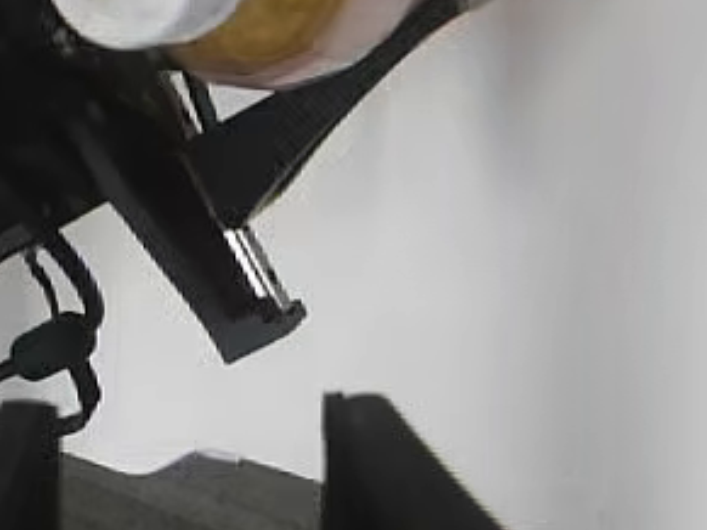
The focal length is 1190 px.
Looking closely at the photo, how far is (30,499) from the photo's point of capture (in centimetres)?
9.7

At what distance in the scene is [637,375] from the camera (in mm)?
392

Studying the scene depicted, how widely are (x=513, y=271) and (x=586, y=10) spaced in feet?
0.290

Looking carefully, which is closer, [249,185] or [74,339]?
[249,185]

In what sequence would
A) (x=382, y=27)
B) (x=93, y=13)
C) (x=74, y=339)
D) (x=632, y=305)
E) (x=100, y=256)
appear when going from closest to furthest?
(x=93, y=13), (x=382, y=27), (x=74, y=339), (x=632, y=305), (x=100, y=256)

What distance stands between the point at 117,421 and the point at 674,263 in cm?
27.1

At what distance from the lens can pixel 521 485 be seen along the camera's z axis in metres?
0.423

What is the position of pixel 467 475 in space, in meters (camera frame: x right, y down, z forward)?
(0.040, 0.075, 0.436)

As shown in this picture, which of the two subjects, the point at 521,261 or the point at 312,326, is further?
the point at 312,326

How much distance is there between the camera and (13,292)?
0.589 meters

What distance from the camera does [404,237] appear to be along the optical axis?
0.439 meters

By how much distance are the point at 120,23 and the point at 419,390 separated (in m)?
0.269

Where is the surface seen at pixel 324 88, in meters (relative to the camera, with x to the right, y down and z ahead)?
(-0.007, -0.041, 0.279)

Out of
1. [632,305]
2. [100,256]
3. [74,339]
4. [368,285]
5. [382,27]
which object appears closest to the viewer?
[382,27]

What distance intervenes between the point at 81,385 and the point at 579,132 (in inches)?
7.00

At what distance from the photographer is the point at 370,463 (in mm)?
102

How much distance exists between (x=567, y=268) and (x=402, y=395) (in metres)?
0.083

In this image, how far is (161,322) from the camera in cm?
52.0

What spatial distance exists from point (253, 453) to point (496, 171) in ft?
0.535

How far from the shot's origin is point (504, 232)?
415 millimetres

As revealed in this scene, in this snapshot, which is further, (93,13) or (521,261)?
(521,261)

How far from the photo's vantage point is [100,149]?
284 mm

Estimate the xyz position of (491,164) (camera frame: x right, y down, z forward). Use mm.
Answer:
(47, -34, 415)
